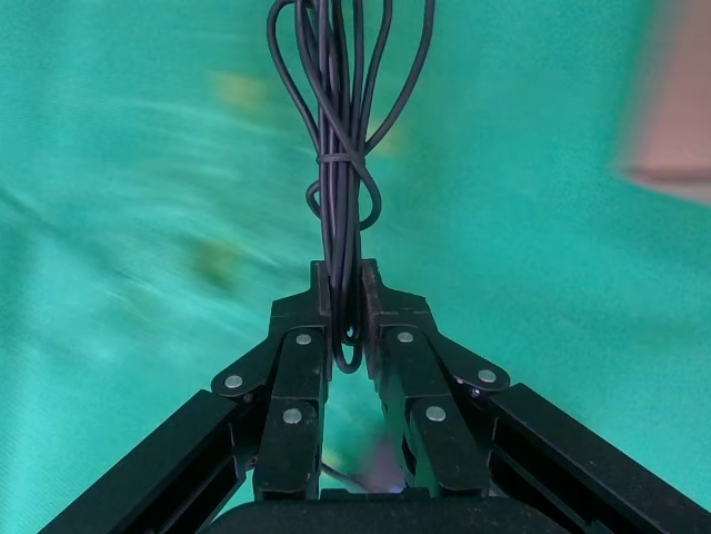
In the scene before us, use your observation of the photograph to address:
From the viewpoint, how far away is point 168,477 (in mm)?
74

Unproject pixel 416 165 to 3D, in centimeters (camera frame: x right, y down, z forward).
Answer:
(2.6, -4.5, 21.7)

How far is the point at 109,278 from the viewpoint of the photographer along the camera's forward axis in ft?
0.562

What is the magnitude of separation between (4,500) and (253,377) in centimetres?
14.5

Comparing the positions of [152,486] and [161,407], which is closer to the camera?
[152,486]

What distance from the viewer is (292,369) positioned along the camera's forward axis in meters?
0.102

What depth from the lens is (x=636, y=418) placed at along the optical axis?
0.306 m

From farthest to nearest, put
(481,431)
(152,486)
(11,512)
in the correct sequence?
1. (11,512)
2. (481,431)
3. (152,486)

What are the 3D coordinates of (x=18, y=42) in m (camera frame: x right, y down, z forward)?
(-0.108, -0.072, 0.146)

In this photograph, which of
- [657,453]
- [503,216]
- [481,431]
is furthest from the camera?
[657,453]

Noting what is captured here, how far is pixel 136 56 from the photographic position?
162mm

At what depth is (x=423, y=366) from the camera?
0.104 m

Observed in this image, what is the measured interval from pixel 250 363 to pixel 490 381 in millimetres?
51

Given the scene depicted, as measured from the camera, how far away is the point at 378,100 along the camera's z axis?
0.203 metres

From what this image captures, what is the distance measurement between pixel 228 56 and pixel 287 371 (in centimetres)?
12.8

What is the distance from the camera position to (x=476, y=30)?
0.217 m

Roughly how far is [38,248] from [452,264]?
174mm

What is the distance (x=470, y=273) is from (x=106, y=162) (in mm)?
168

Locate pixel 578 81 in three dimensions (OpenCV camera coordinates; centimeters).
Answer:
(10.8, -9.0, 24.6)

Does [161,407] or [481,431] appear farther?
[161,407]

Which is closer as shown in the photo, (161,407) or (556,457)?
(556,457)

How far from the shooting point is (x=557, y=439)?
0.283 feet
